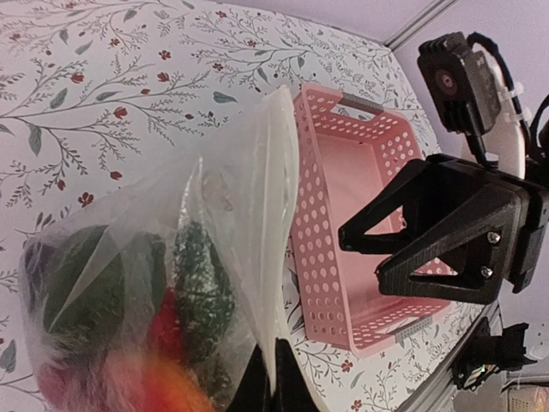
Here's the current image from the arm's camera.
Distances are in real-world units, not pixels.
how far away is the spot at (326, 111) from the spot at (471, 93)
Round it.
25 centimetres
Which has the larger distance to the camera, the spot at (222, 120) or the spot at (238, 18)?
the spot at (238, 18)
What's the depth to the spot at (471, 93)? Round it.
11 centimetres
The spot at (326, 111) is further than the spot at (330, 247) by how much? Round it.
9 centimetres
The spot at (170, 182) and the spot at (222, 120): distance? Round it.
10 centimetres
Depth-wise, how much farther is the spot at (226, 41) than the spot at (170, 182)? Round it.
9 centimetres
